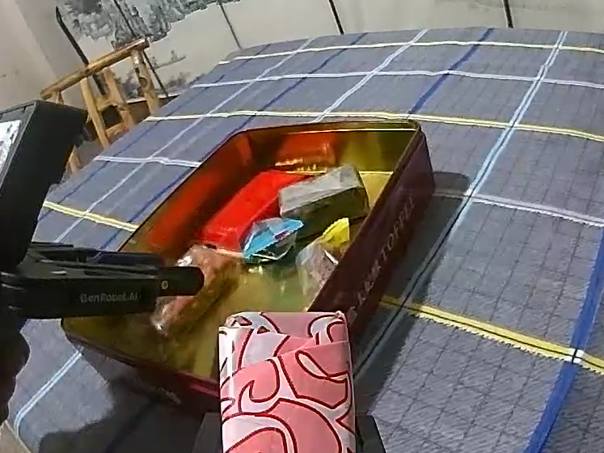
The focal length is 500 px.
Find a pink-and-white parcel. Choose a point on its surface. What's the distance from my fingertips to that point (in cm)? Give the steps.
Where the fingertips would meet: pixel (290, 436), depth ≈ 12.9 cm
Pink-and-white parcel: pixel (288, 411), depth ≈ 10.7 cm
Forward = object depth - fingertip depth = 10.7 - 12.9 = -2.2 cm
Right of the fingertips ≈ -0.1 cm
Down from the fingertips ≈ -1.2 cm
Distance = √(forward² + right² + down²) = √((-2.2)² + (-0.1)² + (-1.2)²) = 2.5 cm
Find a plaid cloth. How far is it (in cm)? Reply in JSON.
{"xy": [566, 253], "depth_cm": 26.4}
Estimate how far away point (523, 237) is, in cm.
28.5
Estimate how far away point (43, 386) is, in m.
0.347
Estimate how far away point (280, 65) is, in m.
0.702
